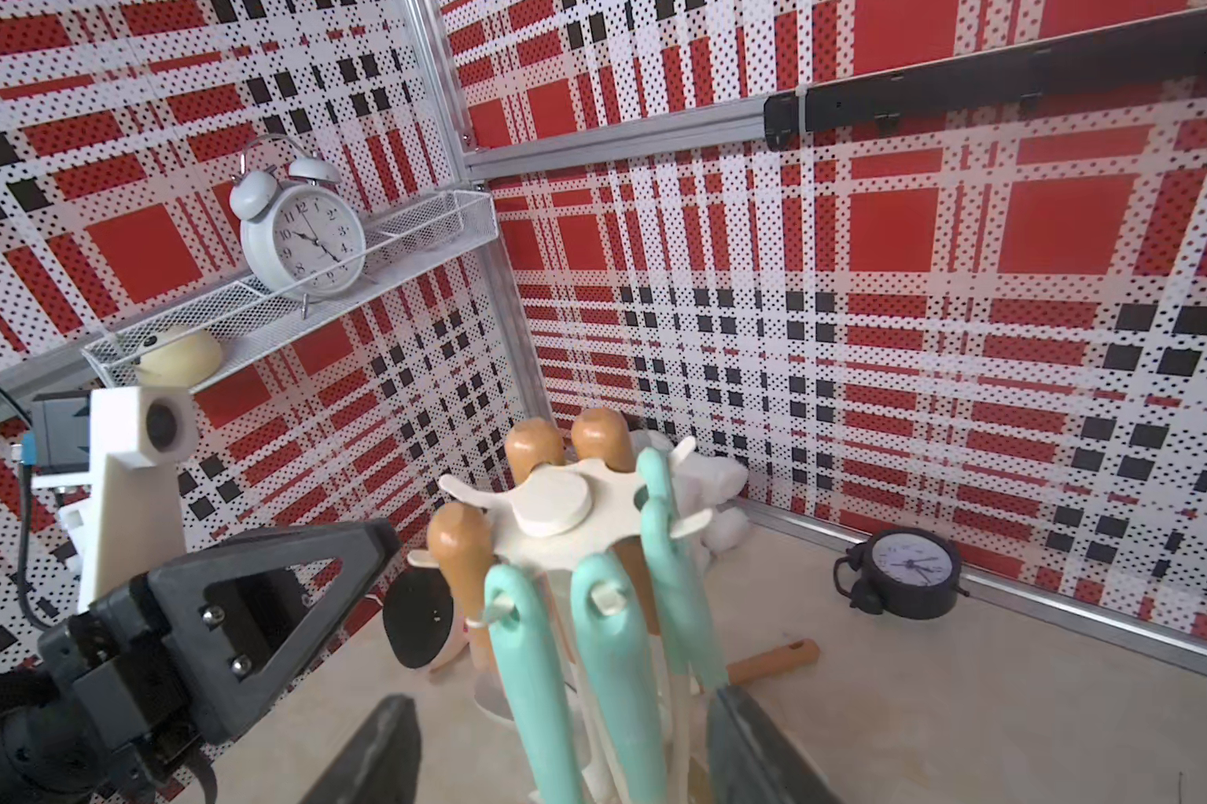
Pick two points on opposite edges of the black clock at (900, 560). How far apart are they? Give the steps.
True size ≈ 9.0 cm
Endpoints: (895, 614), (904, 528)
Size in pixels = √((904 − 895)² + (614 − 528)²) = 86 px
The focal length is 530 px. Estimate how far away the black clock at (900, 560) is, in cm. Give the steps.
Distance from the camera = focal length × true size ÷ size in pixels = 530 × 9.0 ÷ 86 = 55.5 cm
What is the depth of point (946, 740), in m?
0.454
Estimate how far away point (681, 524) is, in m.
0.163
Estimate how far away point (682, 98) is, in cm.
52.7
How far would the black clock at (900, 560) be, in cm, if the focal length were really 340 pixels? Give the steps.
Distance from the camera = focal length × true size ÷ size in pixels = 340 × 9.0 ÷ 86 = 35.6 cm
